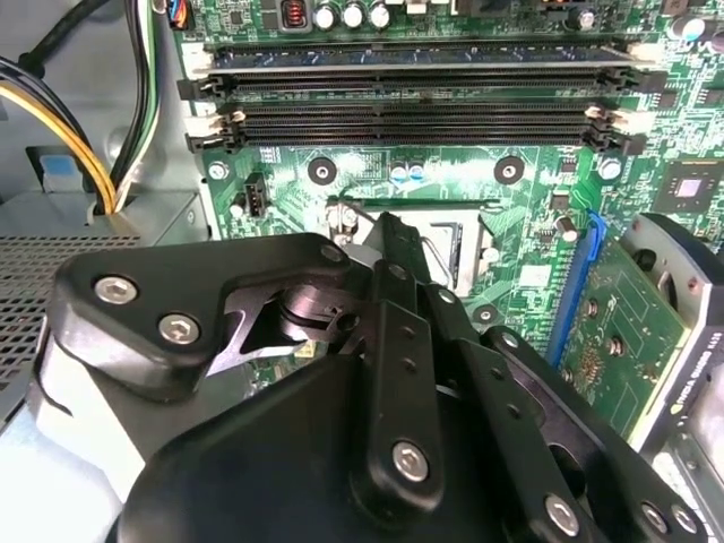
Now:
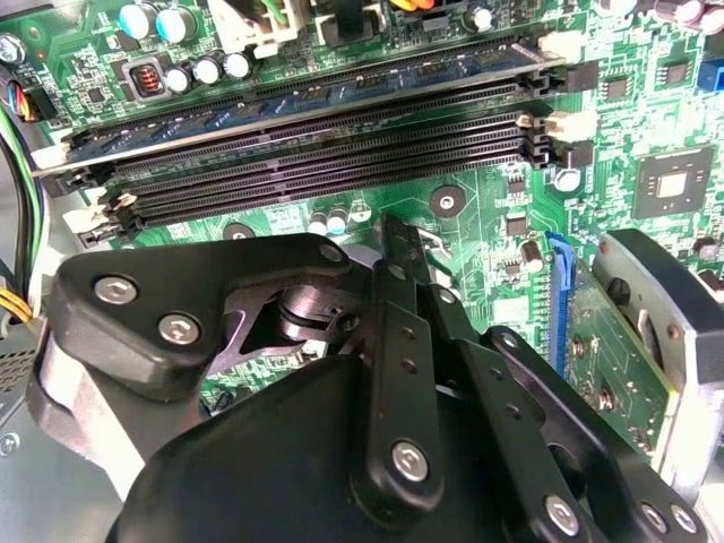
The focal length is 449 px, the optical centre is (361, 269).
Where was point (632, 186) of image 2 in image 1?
[658, 183]
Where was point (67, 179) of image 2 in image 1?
[201, 85]
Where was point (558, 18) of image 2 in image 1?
[637, 33]
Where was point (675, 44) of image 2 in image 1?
[718, 73]
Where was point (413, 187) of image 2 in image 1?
[484, 152]
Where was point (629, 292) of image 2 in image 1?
[654, 259]
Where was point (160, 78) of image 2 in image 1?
[306, 13]
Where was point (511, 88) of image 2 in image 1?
[590, 83]
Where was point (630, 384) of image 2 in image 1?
[645, 329]
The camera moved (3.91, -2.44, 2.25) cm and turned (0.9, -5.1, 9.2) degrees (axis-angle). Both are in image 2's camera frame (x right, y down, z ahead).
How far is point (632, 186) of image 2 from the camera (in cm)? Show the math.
Same point in image 1: (658, 183)
Lens distortion: small
Without the rotation = (658, 183) rotated by (-0.9, 5.1, -9.2) degrees = (699, 132)
Shift in x = 699 - 632 = 67 px
Pixels from centre = 699 - 361 = 338 px
Depth = (focal length * move right - pixels from centre * move ahead) / shift = (449 * 3.91 - 338 * 2.25) / 67 = (1755.59 - 760.5) / 67 = 995.09 / 67 = 14.9 cm
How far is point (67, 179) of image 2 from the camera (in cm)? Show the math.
Same point in image 1: (201, 85)
Lens distortion: small
Without the rotation = (201, 85) rotated by (-0.9, 5.1, -9.2) degrees = (220, 122)
Shift in x = 220 - 67 = 153 px
Pixels from centre = 220 - 361 = -141 px
Depth = (focal length * move right - pixels from centre * move ahead) / shift = (449 * 3.91 - (-141) * 2.25) / 153 = (1755.59 - (-317.25)) / 153 = 2072.84 / 153 = 13.5 cm
